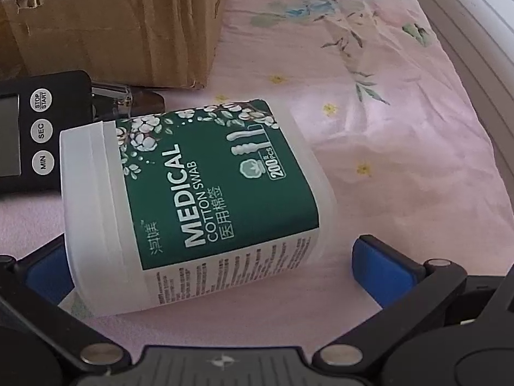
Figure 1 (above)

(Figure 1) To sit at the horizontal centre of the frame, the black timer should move right.
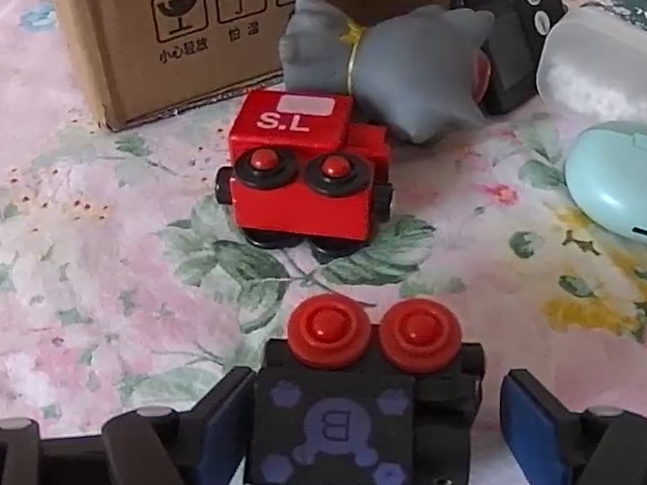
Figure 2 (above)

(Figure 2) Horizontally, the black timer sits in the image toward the right.
